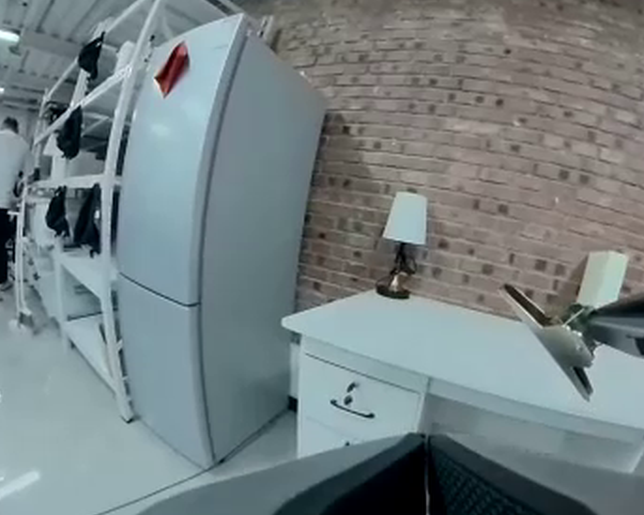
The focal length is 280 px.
sensor-to-spot at pixel <507, 166> distance (centimeters):
88.1
Euclidean distance the spot at pixel <198, 196> to the spot at pixel <455, 405> (centimeters):
87.3
the spot at pixel <596, 153>-the spot at pixel <455, 405> closer to camera:
spot at pixel <455, 405>
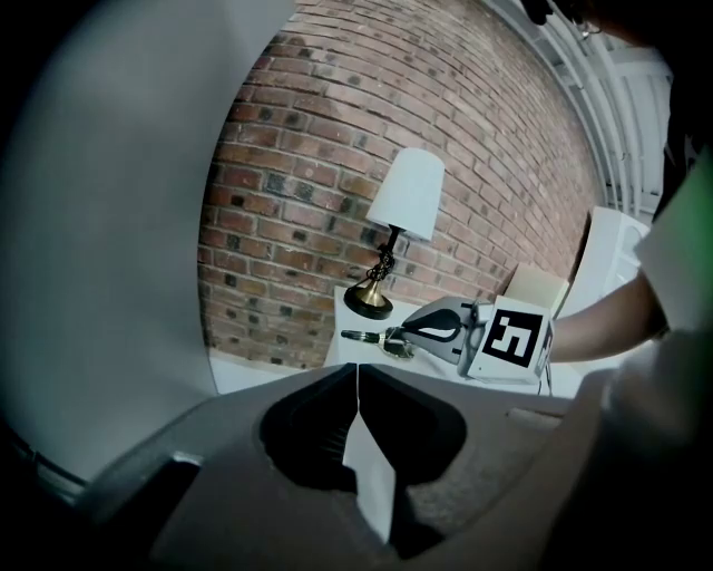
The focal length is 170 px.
sensor-to-spot at pixel <289, 388> distance (centimeters):
7.1
Euclidean distance the spot at pixel <350, 234> to the spot at pixel <440, 203> (centimeters):
29.4
the spot at pixel <350, 234>-the spot at pixel <446, 349> closer to camera:
spot at pixel <446, 349>
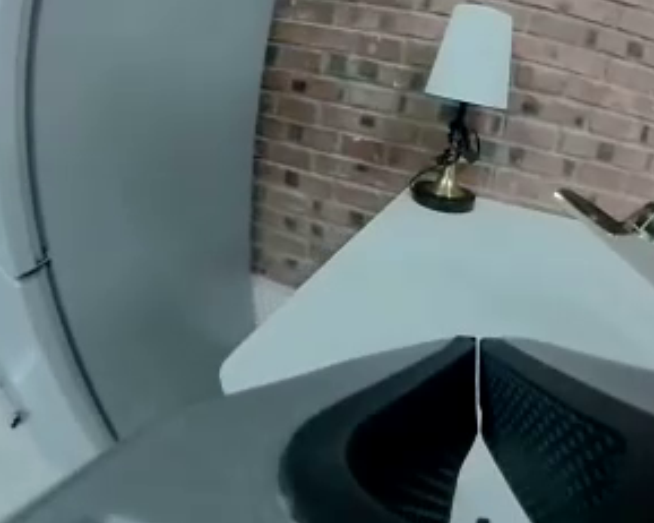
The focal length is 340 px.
sensor-to-spot at pixel <535, 293> distance (centimeters):
40.3
Euclidean distance the spot at pixel <521, 30> to the spot at pixel <419, 485> (centimeters):
74.4
the spot at pixel <345, 53>-the spot at pixel <408, 14> closer to camera:
spot at pixel <408, 14>
